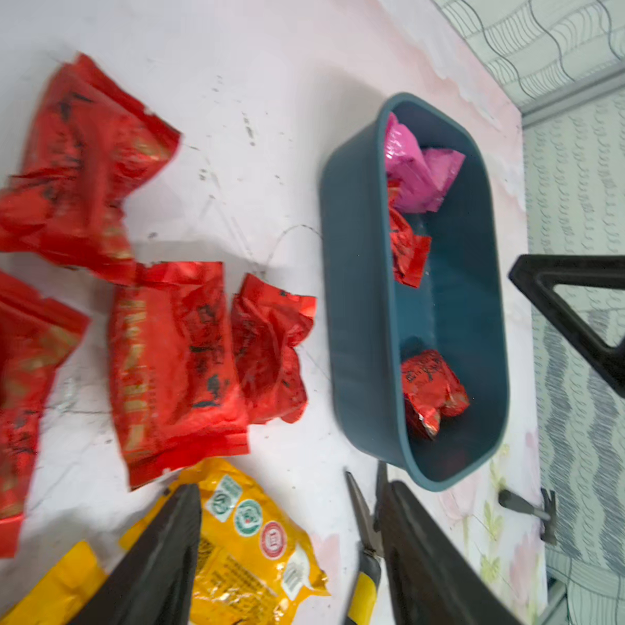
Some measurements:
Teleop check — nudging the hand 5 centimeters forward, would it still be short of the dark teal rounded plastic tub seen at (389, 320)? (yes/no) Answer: Yes
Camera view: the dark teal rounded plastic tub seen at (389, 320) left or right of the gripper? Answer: Right
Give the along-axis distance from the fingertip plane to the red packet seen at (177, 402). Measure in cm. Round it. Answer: 5 centimeters
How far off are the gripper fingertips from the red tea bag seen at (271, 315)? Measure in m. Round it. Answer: 0.10 meters
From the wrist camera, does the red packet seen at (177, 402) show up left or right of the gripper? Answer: Left
